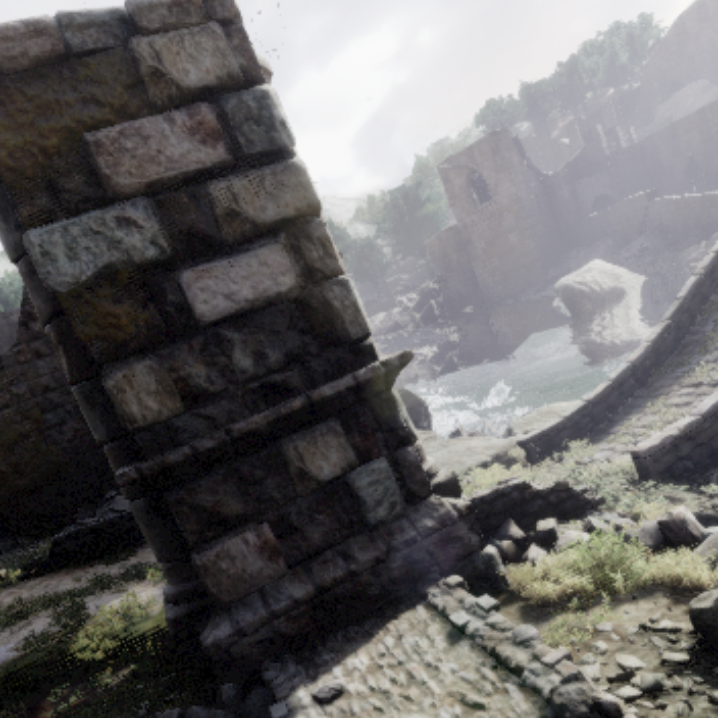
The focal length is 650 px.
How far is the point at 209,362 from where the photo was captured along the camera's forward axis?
21.0 ft

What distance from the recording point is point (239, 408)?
254 inches

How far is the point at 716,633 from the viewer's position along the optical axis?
15.3 feet

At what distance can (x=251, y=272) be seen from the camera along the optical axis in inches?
256

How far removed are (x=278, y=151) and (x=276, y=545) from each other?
383cm

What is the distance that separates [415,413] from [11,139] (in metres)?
17.9

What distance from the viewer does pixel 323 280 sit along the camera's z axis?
6.80 metres

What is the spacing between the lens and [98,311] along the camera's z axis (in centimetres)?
609

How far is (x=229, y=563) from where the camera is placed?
245 inches

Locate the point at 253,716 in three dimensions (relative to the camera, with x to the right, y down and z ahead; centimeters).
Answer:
(-92, 314, 540)

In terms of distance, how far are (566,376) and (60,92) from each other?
25.4 m

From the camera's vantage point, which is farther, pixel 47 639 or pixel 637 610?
pixel 47 639

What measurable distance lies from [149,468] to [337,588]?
215 centimetres

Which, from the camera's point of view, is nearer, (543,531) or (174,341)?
(174,341)

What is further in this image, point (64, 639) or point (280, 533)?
point (64, 639)

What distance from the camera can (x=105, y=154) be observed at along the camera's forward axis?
20.4 feet

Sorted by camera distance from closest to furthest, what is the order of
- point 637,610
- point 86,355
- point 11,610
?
1. point 637,610
2. point 86,355
3. point 11,610

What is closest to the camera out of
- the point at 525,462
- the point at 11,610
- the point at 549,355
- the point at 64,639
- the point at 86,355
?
the point at 86,355

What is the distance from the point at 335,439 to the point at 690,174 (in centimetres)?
5221

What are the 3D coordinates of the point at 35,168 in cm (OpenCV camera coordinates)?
(-271, -155, 609)

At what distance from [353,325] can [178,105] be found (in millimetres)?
2522

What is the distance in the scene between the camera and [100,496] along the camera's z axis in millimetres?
16657

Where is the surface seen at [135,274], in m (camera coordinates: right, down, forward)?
(-2.00, -0.71, 6.29)
